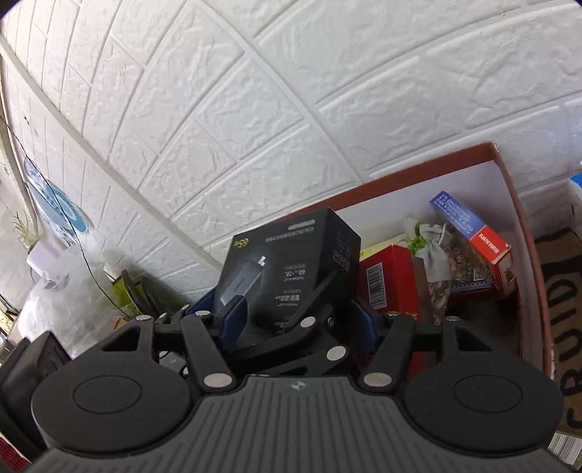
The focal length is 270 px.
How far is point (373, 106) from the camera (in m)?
0.188
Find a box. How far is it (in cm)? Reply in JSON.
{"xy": [275, 263], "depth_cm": 14.7}
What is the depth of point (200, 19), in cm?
16.1
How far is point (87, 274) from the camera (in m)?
0.587
